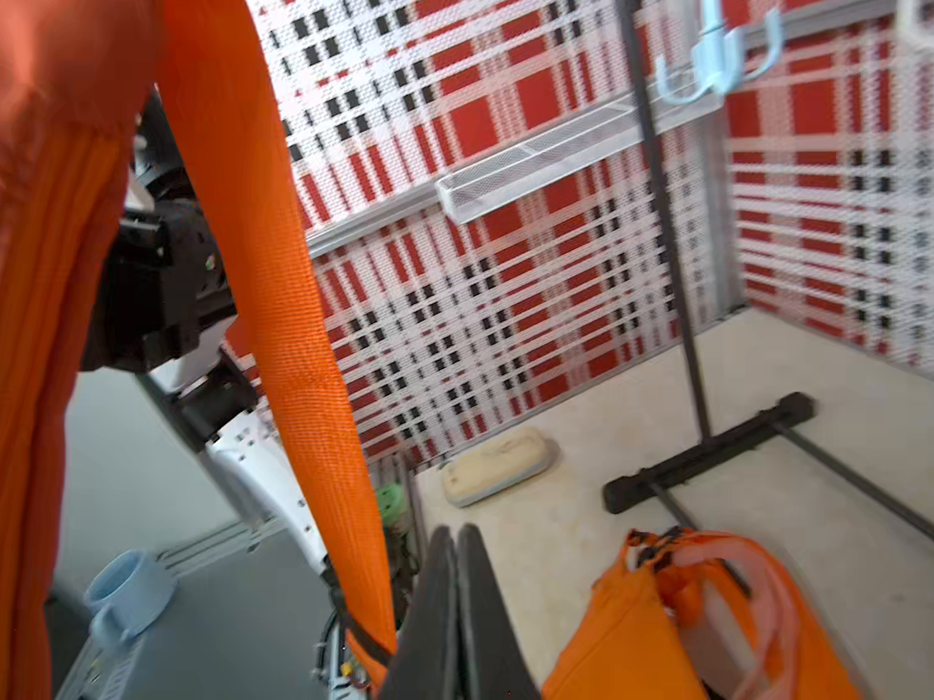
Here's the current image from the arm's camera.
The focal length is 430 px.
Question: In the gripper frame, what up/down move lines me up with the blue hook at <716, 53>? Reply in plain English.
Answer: Go 10.7 centimetres up.

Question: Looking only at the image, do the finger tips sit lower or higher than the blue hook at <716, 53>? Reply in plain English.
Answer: The finger tips are lower in the image.

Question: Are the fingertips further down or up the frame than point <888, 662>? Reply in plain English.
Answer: In the frame, the fingertips appear further up.

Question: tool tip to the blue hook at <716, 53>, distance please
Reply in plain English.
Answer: I estimate 37.7 centimetres.

